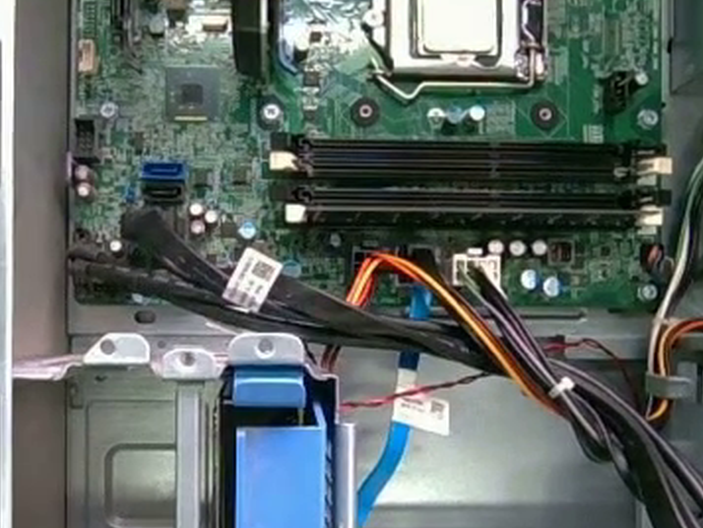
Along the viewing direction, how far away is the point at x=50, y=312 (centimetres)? 28.1 cm
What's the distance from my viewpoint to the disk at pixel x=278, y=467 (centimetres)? 17.6 cm
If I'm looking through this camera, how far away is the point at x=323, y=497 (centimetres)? 17.8 cm
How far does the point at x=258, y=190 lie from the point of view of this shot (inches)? 12.6 in
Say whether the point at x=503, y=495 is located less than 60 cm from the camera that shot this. Yes
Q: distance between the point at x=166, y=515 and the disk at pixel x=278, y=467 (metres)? 0.166 m
